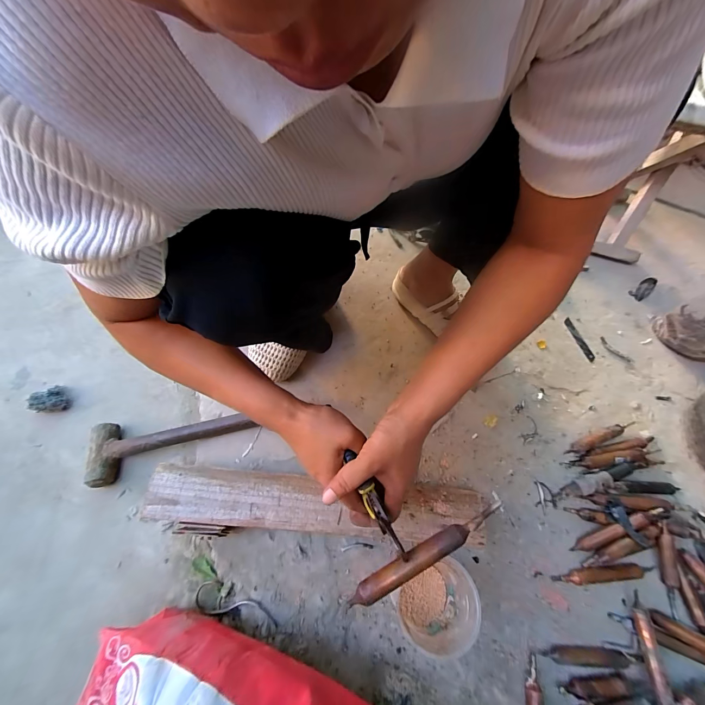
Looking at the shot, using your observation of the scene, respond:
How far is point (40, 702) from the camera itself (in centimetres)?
40.7

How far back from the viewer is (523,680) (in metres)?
0.409

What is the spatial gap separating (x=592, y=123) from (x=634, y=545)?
0.554m

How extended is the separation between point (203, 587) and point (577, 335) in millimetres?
793

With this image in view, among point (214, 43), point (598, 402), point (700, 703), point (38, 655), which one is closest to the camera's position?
point (214, 43)

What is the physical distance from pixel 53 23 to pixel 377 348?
53.0cm

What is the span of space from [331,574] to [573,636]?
338mm

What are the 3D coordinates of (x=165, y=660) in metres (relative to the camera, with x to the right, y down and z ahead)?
(-0.194, 0.319, 0.330)

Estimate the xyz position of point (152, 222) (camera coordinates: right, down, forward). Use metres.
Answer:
(-0.104, -0.068, 0.166)

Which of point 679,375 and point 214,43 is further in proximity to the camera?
point 679,375

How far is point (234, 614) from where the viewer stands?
43.4 centimetres

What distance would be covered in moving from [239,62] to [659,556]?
2.386 feet

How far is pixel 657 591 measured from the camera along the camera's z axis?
0.458 m

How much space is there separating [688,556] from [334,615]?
513mm

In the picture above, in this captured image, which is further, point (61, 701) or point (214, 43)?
point (61, 701)

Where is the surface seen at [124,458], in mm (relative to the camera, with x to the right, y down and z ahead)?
(-383, 178, 536)

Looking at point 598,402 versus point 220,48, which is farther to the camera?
point 598,402

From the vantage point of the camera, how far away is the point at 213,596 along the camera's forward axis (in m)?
0.462

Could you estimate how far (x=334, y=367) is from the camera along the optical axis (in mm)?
590

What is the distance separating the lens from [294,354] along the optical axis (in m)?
0.567

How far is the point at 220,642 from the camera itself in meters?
0.354

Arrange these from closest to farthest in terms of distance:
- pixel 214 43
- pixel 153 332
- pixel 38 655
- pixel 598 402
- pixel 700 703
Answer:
pixel 214 43
pixel 153 332
pixel 700 703
pixel 38 655
pixel 598 402

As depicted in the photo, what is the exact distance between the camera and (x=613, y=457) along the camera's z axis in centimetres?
51.4
